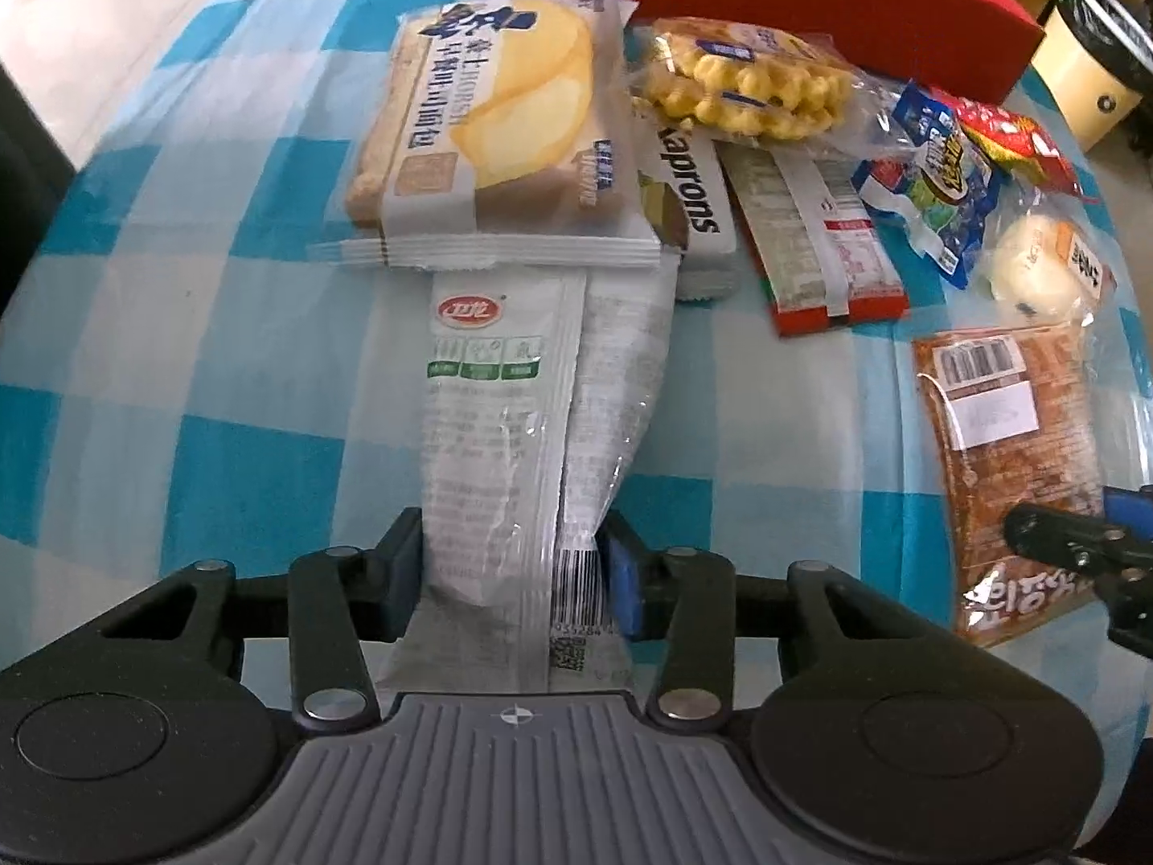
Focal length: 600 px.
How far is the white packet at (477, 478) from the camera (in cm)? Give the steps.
Actual span ≈ 3.2 cm
Edges: (423, 473), (560, 487)
Span in the image = √((560 − 423)² + (487 − 473)²) = 138 px
Depth = focal length × actual span / span in the image = 600 × 3.2 / 138 = 13.9 cm
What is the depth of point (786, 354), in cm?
18.5
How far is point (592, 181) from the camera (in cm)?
15.8
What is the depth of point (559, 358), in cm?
14.4
